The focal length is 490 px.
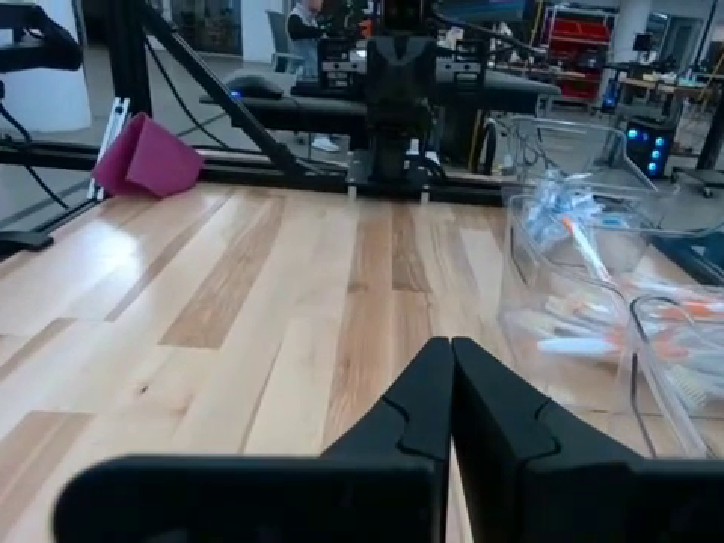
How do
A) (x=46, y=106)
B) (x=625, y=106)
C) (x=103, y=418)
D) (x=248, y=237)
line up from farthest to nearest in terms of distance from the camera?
1. (x=625, y=106)
2. (x=46, y=106)
3. (x=248, y=237)
4. (x=103, y=418)

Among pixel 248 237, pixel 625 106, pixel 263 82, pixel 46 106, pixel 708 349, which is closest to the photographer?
pixel 708 349

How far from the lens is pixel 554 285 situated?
44.7 centimetres

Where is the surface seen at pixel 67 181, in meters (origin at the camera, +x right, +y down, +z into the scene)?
(-0.433, -0.132, 0.758)

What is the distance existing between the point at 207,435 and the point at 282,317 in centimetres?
13.8

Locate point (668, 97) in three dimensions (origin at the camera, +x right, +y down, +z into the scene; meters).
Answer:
(2.888, -1.642, 4.343)

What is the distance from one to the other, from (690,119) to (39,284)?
5.46 metres

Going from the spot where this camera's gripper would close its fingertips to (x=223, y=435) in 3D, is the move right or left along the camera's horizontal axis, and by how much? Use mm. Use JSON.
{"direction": "left", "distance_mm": 102}

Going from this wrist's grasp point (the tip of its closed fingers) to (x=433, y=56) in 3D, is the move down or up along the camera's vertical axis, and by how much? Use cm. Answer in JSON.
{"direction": "up", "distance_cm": 24.5}

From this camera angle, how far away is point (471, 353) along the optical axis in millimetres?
94

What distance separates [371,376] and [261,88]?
887 millimetres

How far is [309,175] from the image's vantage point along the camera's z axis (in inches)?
28.91

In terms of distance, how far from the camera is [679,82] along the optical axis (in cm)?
421.9

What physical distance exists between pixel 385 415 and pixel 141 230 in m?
0.56

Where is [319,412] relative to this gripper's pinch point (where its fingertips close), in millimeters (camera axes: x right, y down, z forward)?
(-48, 73, 214)

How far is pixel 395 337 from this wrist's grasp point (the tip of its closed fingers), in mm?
299

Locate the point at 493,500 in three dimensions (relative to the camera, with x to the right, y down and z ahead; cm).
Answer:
(1.9, 3.4, 7.0)

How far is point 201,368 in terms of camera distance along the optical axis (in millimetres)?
356

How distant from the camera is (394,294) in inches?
18.46

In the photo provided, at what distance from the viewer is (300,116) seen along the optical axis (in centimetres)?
107.1

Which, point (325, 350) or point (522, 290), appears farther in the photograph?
point (522, 290)

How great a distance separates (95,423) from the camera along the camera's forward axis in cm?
30.4

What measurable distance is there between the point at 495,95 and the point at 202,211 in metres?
0.82

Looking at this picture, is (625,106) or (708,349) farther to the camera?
(625,106)

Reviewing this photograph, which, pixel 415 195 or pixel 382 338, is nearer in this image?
pixel 382 338

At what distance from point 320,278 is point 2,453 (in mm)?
276

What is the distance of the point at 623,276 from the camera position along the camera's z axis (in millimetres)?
531
